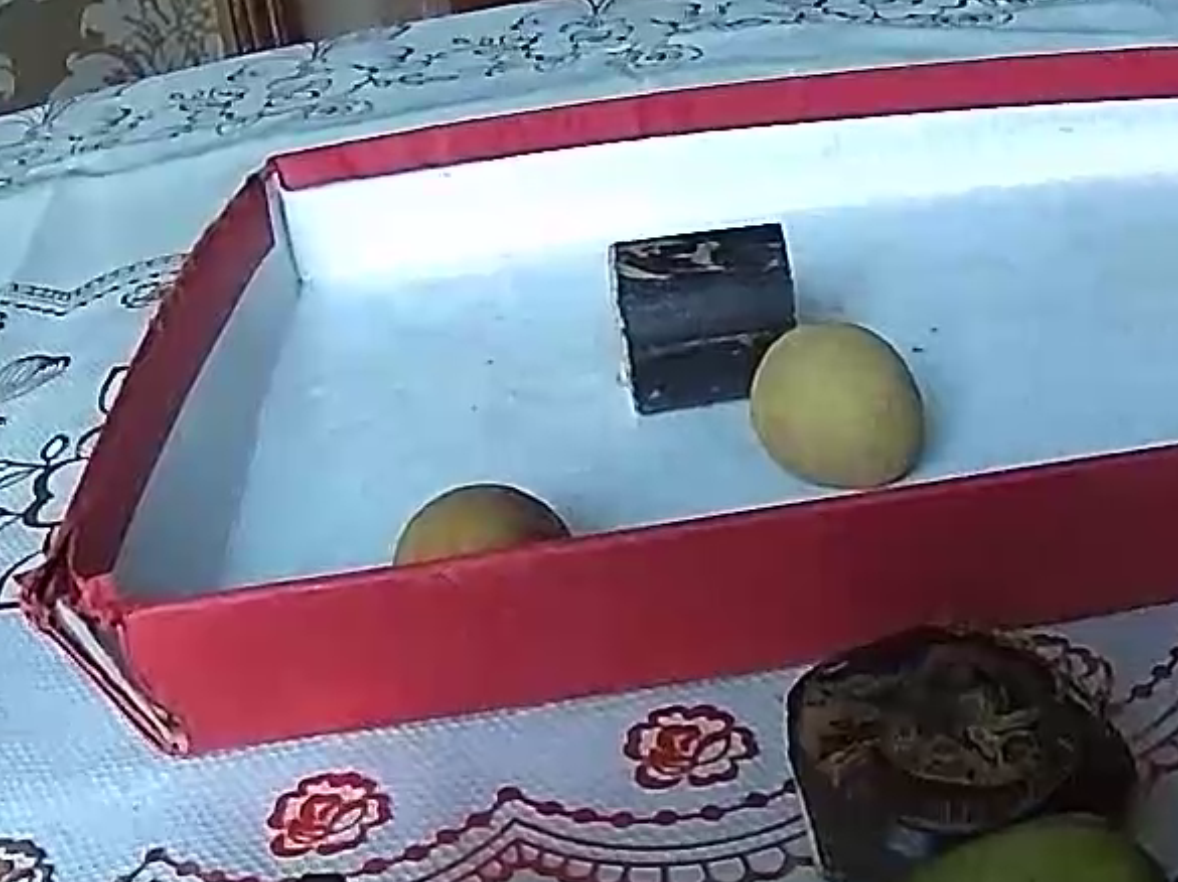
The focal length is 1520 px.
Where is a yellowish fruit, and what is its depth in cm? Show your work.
Location: (838, 409)
Edge pixels: (750, 405), (921, 405)
Size in pixels = 921 - 750 = 171 px
True size ≈ 2.9 cm
Depth = focal length × true size / size in pixels = 1520 × 2.9 / 171 = 25.8 cm
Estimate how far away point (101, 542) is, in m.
0.220
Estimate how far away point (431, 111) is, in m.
0.487
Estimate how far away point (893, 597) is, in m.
0.218
